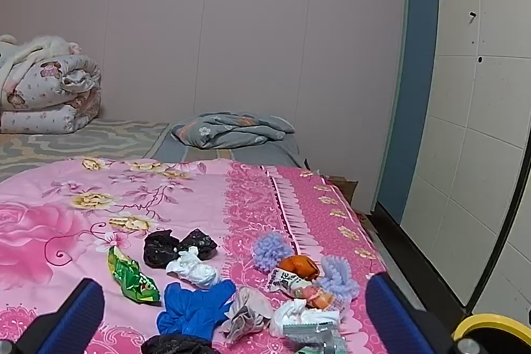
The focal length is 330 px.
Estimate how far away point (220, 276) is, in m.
0.481
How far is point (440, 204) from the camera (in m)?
1.275
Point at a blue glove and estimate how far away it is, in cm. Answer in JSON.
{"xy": [192, 308], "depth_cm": 36.6}
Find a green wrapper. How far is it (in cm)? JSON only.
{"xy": [133, 278], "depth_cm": 39.9}
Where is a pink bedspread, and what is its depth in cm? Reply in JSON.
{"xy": [11, 241], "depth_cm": 46.7}
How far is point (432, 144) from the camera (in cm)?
137.5
